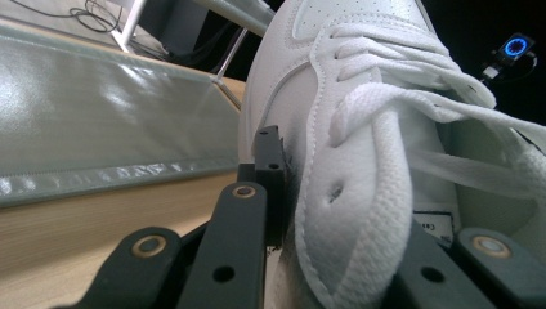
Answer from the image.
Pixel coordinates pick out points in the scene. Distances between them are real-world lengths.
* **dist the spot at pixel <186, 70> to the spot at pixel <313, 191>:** 56.6 cm
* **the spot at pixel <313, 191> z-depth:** 7.5 cm
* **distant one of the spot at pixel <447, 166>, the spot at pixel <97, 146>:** the spot at pixel <97, 146>
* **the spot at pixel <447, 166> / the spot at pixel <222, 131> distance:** 41.3 cm
